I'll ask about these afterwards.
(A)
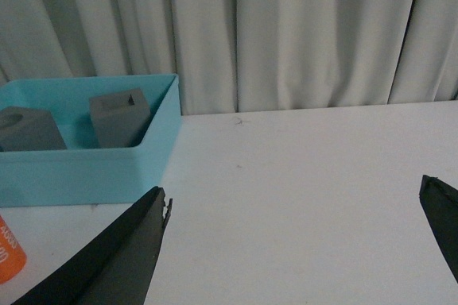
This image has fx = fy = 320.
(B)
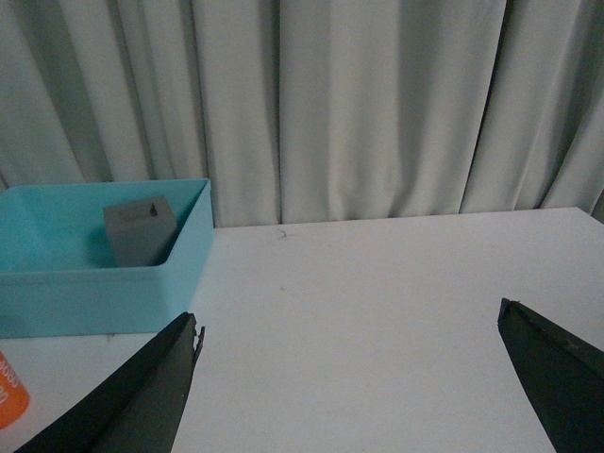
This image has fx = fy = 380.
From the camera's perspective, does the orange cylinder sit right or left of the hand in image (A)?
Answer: left
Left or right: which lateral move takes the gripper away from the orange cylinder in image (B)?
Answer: right
